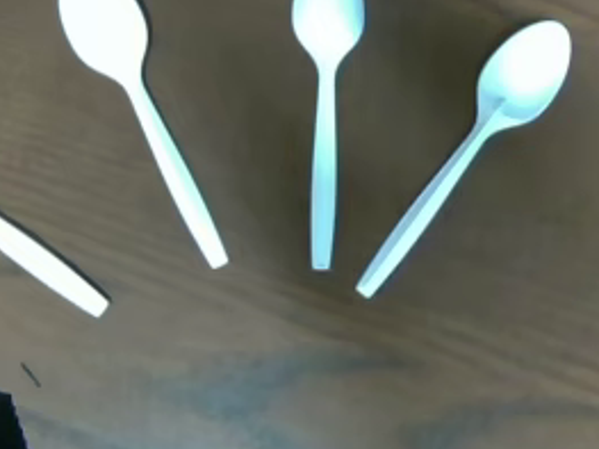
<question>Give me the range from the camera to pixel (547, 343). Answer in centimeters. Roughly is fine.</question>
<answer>34</answer>
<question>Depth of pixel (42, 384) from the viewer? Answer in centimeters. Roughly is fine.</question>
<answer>34</answer>
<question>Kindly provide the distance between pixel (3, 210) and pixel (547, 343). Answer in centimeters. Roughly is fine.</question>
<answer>26</answer>
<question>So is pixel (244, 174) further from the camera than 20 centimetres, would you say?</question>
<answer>yes</answer>
